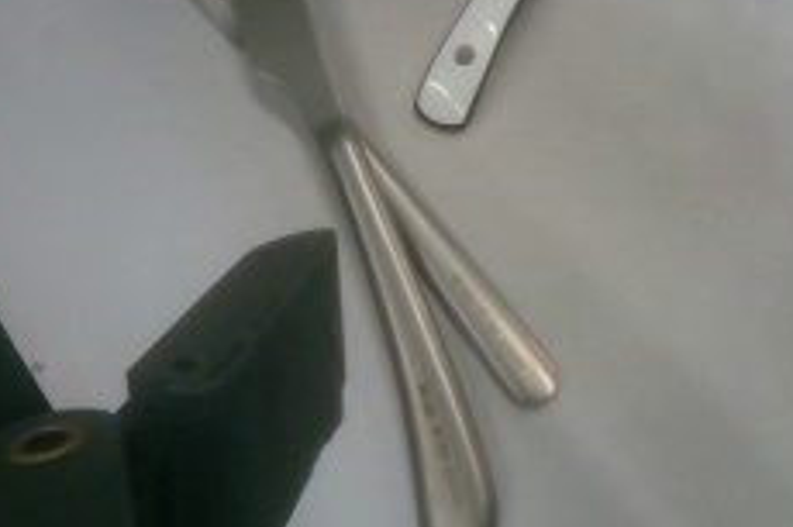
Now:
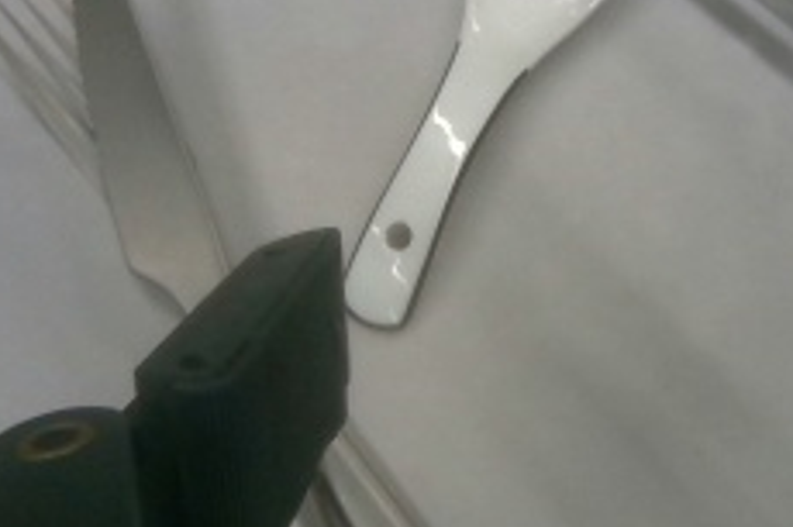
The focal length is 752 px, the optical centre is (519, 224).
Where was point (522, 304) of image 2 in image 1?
[557, 117]
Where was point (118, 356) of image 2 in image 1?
[238, 145]
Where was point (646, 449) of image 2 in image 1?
[654, 218]
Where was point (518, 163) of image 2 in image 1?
[555, 21]
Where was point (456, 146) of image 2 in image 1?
[506, 1]
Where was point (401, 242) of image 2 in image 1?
[466, 60]
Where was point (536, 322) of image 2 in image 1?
[567, 128]
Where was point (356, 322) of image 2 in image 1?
[426, 125]
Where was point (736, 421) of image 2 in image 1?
[724, 201]
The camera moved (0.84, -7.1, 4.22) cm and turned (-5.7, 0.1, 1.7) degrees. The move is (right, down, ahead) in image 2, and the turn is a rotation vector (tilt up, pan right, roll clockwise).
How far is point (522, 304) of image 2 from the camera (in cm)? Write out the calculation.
In image 1: (557, 117)
Lens distortion: small
Corrected for the turn = (557, 117) rotated by (5.7, -0.1, -1.7) degrees = (552, 38)
Disparity in y = 38 - 304 = -266 px
Pixels from centre = 38 - 224 = -186 px
Depth = (focal length × move down - pixels from centre × move ahead) / disparity = (752 × (-7.1) - (-186) × 4.22) / (-266) = (-5339.2 - (-784.92)) / (-266) = -4554.28 / (-266) = 17.1 cm
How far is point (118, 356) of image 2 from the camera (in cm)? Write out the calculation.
In image 1: (238, 145)
Lens distortion: small
Corrected for the turn = (238, 145) rotated by (5.7, -0.1, -1.7) degrees = (229, 77)
Disparity in y = 77 - 356 = -279 px
Pixels from centre = 77 - 224 = -147 px
Depth = (focal length × move down - pixels from centre × move ahead) / disparity = (752 × (-7.1) - (-147) × 4.22) / (-279) = (-5339.2 - (-620.34)) / (-279) = -4718.86 / (-279) = 16.9 cm
